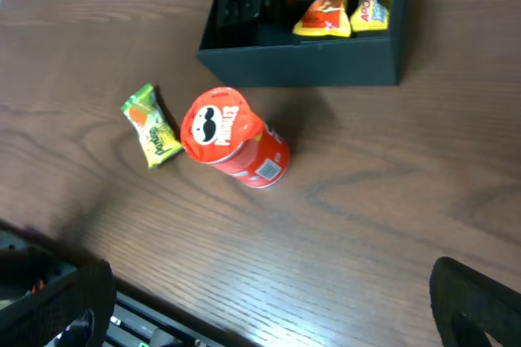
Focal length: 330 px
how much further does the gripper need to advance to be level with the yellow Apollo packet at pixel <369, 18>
Estimated 0.296 m.
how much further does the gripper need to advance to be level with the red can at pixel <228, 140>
Estimated 0.187 m.
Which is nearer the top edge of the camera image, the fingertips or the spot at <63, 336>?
The fingertips are nearer the top of the camera image than the spot at <63, 336>.
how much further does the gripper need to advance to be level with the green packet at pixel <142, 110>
Estimated 0.359 m.
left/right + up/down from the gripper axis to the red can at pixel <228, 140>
The in-plane displacement from the gripper axis to the red can at pixel <228, 140> amounts to 0.034 m left and 0.025 m down.
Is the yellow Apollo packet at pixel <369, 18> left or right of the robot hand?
Right!
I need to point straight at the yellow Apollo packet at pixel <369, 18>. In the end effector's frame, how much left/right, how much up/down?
The gripper should go 0.103 m right and 0.069 m up.
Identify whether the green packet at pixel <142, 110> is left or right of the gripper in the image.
left
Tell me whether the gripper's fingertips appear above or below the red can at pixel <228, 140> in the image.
In the image, the gripper's fingertips are below the red can at pixel <228, 140>.
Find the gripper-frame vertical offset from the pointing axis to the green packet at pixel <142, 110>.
The up/down offset of the green packet at pixel <142, 110> from the tool axis, in the gripper frame, is 0.045 m down.
